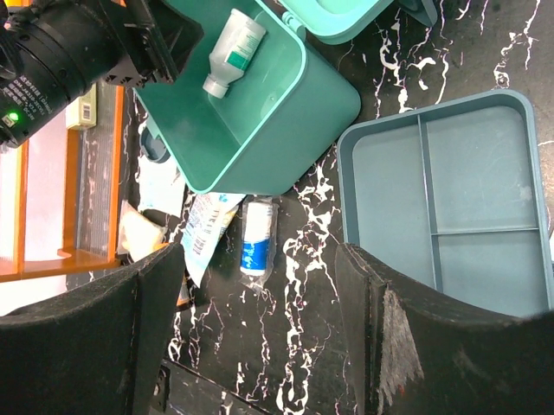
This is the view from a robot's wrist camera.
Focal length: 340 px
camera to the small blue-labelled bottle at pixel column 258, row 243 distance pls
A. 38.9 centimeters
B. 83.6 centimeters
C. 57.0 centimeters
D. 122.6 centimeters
A.
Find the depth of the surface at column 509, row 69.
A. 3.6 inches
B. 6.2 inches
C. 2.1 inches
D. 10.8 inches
D.
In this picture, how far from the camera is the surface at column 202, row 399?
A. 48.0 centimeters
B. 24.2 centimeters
A.
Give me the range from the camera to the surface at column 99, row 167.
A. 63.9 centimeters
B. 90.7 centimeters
A.
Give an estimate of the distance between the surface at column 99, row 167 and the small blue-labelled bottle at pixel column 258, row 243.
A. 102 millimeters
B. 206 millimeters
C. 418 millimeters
C.
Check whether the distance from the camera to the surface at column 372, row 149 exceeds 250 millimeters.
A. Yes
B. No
A.
